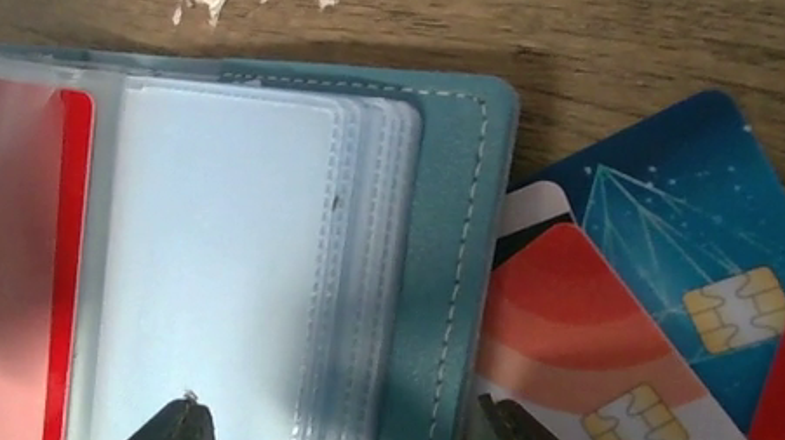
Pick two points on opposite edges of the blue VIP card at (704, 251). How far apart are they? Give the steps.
Real span ≈ 2.2 cm
Edges: (643, 301), (783, 187)
Span in the image = sqrt((783 - 643)^2 + (301 - 187)^2) = 181 px
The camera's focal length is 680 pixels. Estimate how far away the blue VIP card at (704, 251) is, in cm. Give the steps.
Distance from the camera = focal length * real span / span in the image = 680 * 2.2 / 181 = 8.3 cm
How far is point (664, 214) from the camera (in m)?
0.089
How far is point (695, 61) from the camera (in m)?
0.088
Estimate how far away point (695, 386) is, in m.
0.086
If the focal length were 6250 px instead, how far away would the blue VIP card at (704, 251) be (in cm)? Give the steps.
Distance from the camera = focal length * real span / span in the image = 6250 * 2.2 / 181 = 76.0 cm
